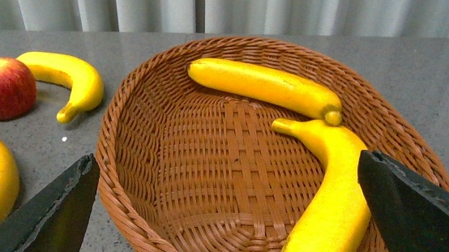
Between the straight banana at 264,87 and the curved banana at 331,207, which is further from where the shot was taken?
the straight banana
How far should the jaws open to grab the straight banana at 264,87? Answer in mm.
39 mm
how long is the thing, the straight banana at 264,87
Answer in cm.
17.8 cm
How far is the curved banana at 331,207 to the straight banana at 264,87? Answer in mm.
175 mm
